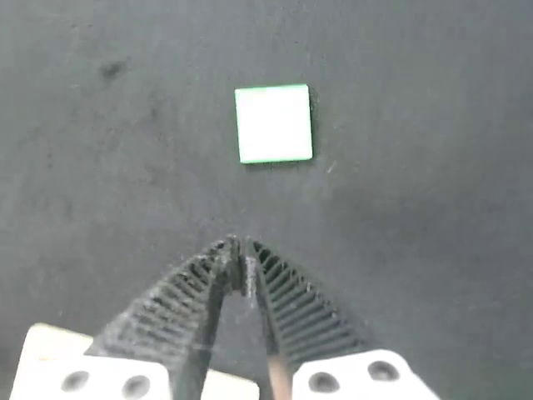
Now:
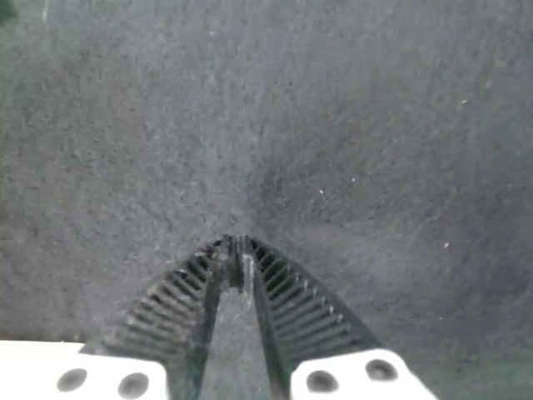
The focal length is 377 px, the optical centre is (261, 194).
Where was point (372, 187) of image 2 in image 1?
[478, 297]
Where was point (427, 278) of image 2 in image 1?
[499, 368]
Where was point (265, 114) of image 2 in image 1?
[427, 236]
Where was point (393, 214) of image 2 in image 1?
[487, 318]
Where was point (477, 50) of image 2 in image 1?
out of view
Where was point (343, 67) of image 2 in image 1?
[476, 223]
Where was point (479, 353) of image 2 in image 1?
out of view
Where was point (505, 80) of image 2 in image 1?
out of view
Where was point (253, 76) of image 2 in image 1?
[426, 214]
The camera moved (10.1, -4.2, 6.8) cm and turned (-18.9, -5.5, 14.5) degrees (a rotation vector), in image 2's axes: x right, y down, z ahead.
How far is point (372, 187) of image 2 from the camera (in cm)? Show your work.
Match in image 1: (478, 297)
Lens distortion: small
Without the rotation = (478, 297) rotated by (18.9, 5.5, -14.5) degrees = (530, 109)
Shift in x = 530 - 372 = 158 px
Pixels from centre = 530 - 261 = 269 px
Depth = (focal length × move right - pixels from centre × move ahead) / shift = (377 × 10.1 - 269 × 6.8) / 158 = (3807.7 - 1829.2) / 158 = 1978.5 / 158 = 12.5 cm
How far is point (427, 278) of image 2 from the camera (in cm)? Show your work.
Match in image 1: (499, 368)
Lens distortion: small
Without the rotation = (499, 368) rotated by (18.9, 5.5, -14.5) degrees = (556, 173)
Shift in x = 556 - 427 = 129 px
Pixels from centre = 556 - 261 = 295 px
Depth = (focal length × move right - pixels from centre × move ahead) / shift = (377 × 10.1 - 295 × 6.8) / 129 = (3807.7 - 2006) / 129 = 1801.7 / 129 = 14.0 cm
